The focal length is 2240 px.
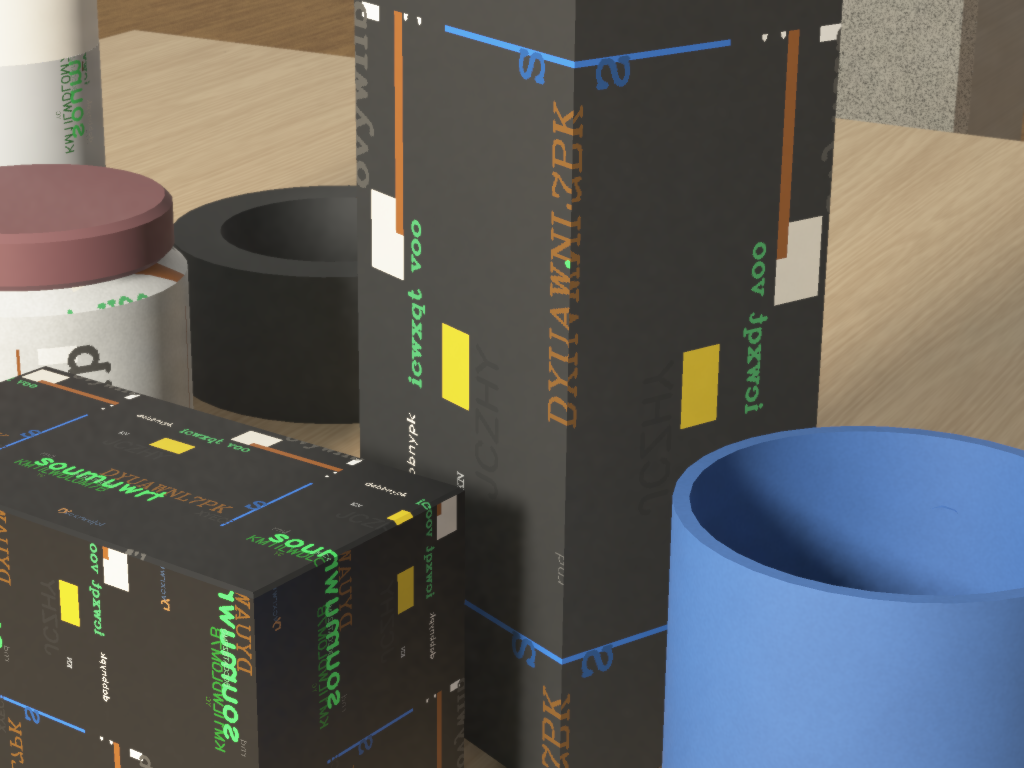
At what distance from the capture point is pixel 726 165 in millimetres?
461

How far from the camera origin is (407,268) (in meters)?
0.493

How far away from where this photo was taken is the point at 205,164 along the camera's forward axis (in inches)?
39.42

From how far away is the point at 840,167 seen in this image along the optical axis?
100.9 centimetres

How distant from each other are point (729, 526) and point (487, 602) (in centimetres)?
8.0

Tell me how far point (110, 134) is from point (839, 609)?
2.432ft

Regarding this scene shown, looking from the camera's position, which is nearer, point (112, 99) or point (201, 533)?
point (201, 533)

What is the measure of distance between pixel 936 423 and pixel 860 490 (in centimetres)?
27.4

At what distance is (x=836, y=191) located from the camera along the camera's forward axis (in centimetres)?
97.0

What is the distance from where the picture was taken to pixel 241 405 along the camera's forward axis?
0.706 m

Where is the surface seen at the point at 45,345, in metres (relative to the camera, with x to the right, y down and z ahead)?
(-0.116, -0.010, 0.559)

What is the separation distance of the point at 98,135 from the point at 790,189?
0.255 m

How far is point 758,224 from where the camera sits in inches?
18.56

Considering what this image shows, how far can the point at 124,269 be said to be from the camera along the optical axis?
568mm

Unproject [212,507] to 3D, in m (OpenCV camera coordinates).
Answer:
(-0.059, 0.024, 0.441)

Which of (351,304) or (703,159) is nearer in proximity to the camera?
(703,159)

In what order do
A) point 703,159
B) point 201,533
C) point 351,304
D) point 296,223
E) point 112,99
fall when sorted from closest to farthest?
1. point 201,533
2. point 703,159
3. point 351,304
4. point 296,223
5. point 112,99

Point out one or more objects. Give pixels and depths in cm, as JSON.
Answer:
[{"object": "mug", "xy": [839, 647], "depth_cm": 37.1}]
